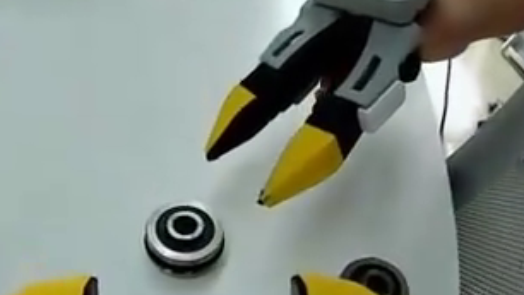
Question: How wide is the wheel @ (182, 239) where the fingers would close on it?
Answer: Roughly 4.1 cm.

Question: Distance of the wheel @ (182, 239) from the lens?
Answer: That's 17.7 cm.

